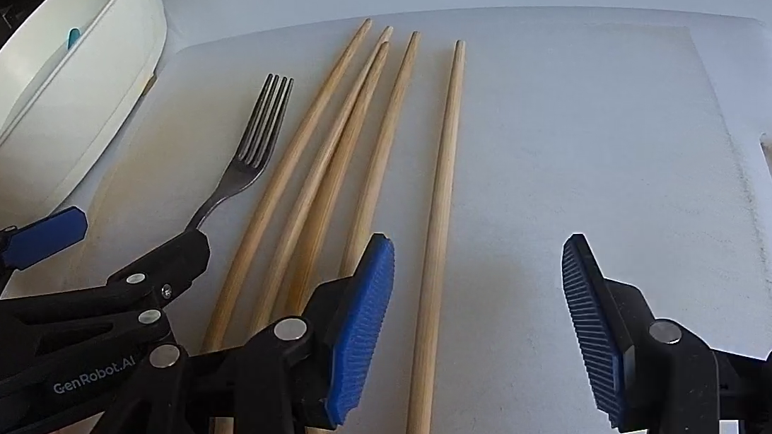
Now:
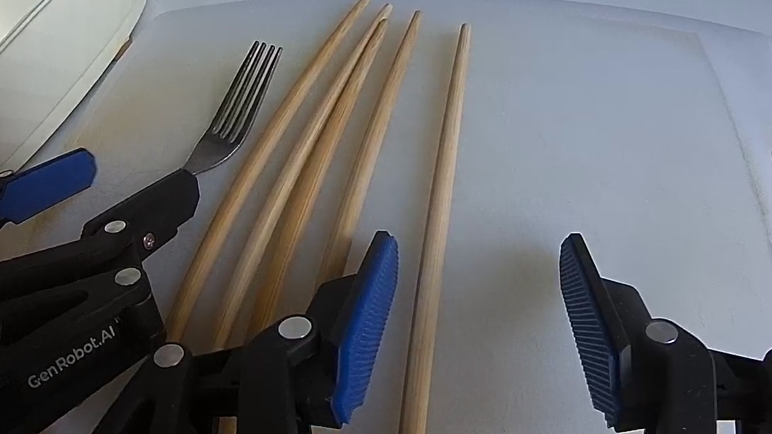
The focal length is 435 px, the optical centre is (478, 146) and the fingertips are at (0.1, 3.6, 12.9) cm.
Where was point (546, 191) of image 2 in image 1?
[544, 197]
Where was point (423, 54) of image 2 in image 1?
[422, 72]
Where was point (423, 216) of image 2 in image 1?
[425, 224]
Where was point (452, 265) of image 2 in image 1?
[453, 266]
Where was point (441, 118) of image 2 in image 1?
[439, 130]
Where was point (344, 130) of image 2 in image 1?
[354, 149]
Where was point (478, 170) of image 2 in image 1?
[475, 178]
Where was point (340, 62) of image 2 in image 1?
[347, 86]
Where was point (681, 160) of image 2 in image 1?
[671, 154]
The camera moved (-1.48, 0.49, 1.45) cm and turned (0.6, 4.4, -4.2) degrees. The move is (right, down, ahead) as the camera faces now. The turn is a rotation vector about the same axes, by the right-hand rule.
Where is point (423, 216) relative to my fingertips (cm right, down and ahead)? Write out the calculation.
In image 1: (425, 224)
Lens distortion: small
Without the rotation = (425, 224) rotated by (-0.6, -4.4, 4.2) degrees = (385, 224)
Disparity in x = 385 - 423 = -38 px
Pixels from centre = 385 - 478 = -93 px
Depth = (focal length * move right - pixels from centre * move ahead) / disparity = (435 * (-1.48) - (-93) * 1.45) / (-38) = (-643.8 - (-134.85)) / (-38) = -508.95 / (-38) = 13.4 cm
Right of the camera = (x - centre x) * depth / focal length = (423 - 478) * 13.4 / 435 = -1.7 cm
Down from the camera = (y - centre y) * depth / focal length = (216 - 146) * 13.4 / 435 = 2.2 cm
From the fingertips = (right, down, depth) - fingertips = (-1.7, 2.2, 13.4) - (0.1, 3.6, 12.9) = (-1.8, -1.4, 0.5) cm
Would closing now pinch that exact spot? maybe
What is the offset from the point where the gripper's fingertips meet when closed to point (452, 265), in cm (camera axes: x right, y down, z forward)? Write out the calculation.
In image 1: (453, 266)
Lens distortion: small
Without the rotation = (453, 266) rotated by (-0.6, -4.4, 4.2) degrees = (410, 269)
Disparity in x = 410 - 452 = -42 px
Pixels from centre = 410 - 478 = -68 px
Depth = (focal length * move right - pixels from centre * move ahead) / disparity = (435 * (-1.48) - (-68) * 1.45) / (-42) = (-643.8 - (-98.6)) / (-42) = -545.2 / (-42) = 13.0 cm
Right of the camera = (x - centre x) * depth / focal length = (452 - 478) * 13.0 / 435 = -0.8 cm
Down from the camera = (y - centre y) * depth / focal length = (265 - 146) * 13.0 / 435 = 3.6 cm
From the fingertips = (right, down, depth) - fingertips = (-0.8, 3.6, 13.0) - (0.1, 3.6, 12.9) = (-0.9, 0.0, 0.1) cm
Would closing now pinch that exact spot? yes
